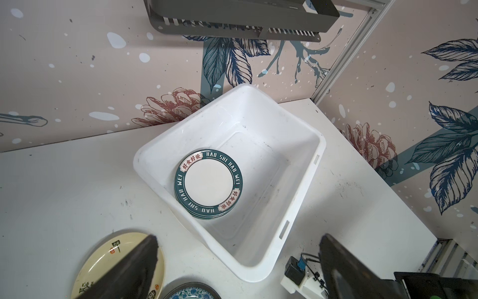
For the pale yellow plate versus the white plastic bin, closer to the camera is the pale yellow plate.
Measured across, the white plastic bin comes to 318mm.
